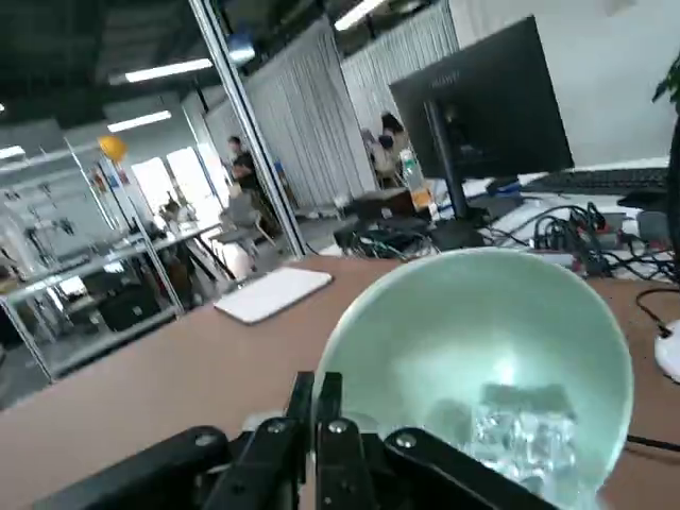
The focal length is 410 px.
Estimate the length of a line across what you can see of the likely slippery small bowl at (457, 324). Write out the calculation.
Real span ≈ 11.1 cm
Edge pixels: (345, 312), (632, 394)
Apparent span = √((632 − 345)² + (394 − 312)²) = 298 px
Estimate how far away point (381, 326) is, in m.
0.173
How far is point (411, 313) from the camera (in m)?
0.176
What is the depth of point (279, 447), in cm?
10.1
